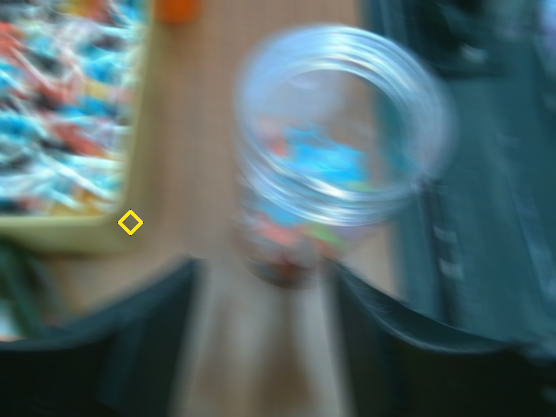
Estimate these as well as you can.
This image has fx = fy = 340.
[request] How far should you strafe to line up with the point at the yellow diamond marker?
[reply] 72 mm left.
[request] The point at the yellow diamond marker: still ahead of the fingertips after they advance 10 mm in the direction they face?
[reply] Yep.
